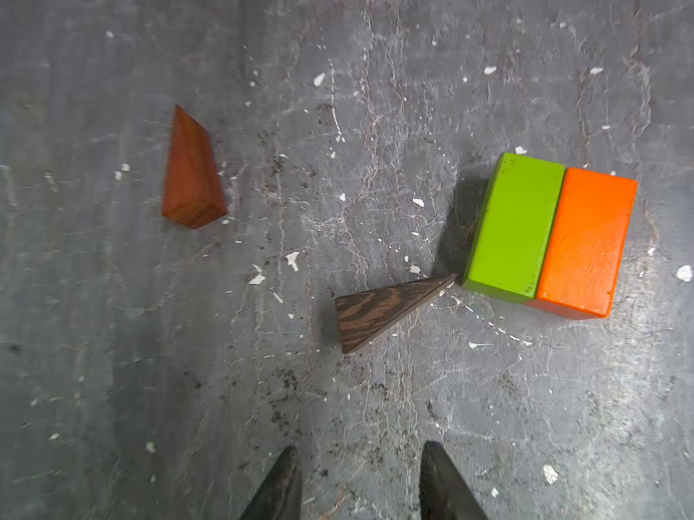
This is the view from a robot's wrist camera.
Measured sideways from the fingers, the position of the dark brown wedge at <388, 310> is 13 millimetres to the right.
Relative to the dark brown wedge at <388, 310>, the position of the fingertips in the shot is lower.
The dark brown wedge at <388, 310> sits 162 millimetres from the camera.
